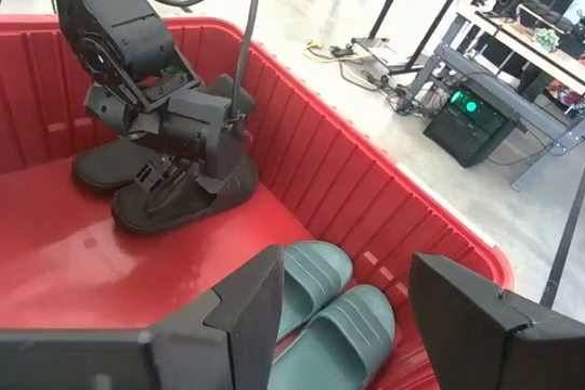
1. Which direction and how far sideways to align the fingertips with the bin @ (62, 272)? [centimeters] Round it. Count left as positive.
31
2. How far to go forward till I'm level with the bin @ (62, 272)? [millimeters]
259
